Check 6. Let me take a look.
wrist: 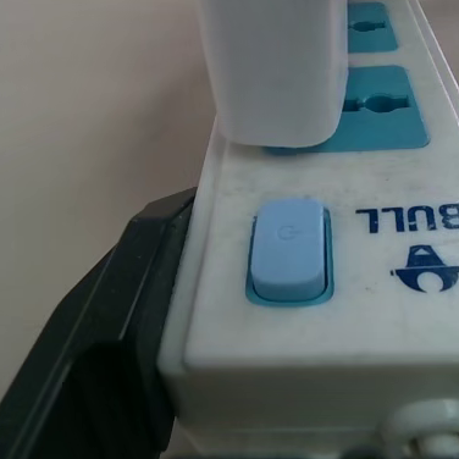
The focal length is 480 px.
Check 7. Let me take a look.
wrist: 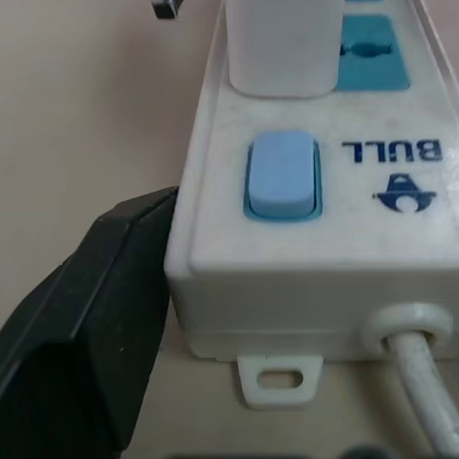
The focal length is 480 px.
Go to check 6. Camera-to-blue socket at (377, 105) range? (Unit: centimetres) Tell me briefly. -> 10.9 centimeters or so.
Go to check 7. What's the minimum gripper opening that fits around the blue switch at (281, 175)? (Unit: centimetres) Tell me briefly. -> Close to 1.3 centimeters.
